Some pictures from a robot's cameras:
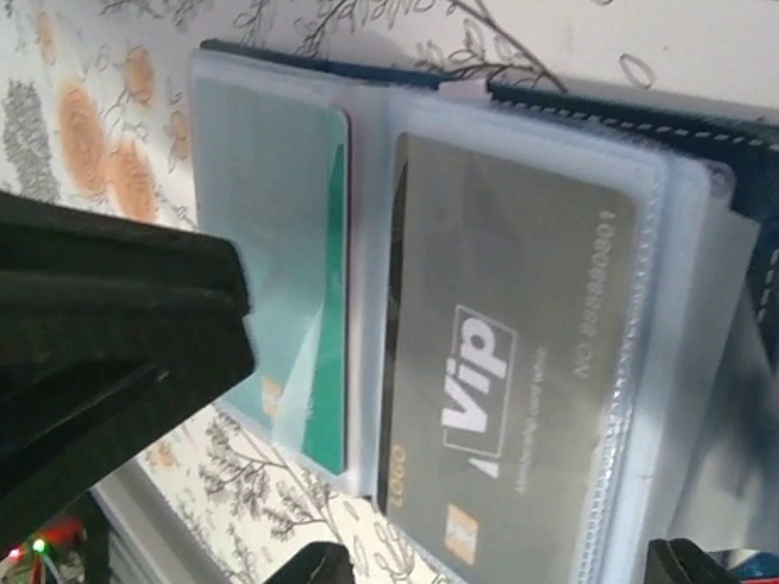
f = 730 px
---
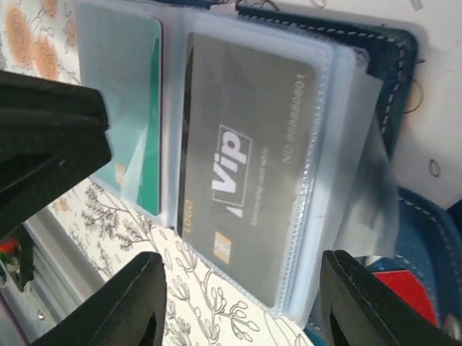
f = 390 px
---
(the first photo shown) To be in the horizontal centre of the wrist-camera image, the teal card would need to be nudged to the right.
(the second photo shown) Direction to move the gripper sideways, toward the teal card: left.
